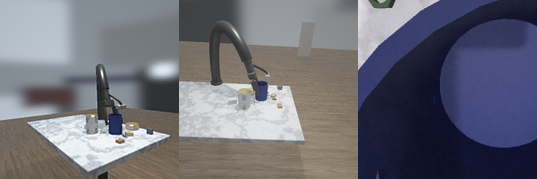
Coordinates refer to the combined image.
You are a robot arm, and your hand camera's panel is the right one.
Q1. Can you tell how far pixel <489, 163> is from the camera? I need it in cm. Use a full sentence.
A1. The depth of pixel <489, 163> is 13.0 cm.

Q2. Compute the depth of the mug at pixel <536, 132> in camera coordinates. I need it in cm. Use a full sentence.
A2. Relative to the camera, the mug at pixel <536, 132> sits at a depth of 14.4 cm.

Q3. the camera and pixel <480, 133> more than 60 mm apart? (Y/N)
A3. Y

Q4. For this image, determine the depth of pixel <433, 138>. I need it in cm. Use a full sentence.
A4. Pixel <433, 138> sits 11.1 cm from the camera.

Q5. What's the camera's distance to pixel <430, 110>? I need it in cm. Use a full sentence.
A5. The distance from the camera to pixel <430, 110> is 11.7 cm.

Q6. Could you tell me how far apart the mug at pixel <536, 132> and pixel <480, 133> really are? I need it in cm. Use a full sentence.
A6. distance from the mug at pixel <536, 132> to pixel <480, 133> is roughly 3.3 cm

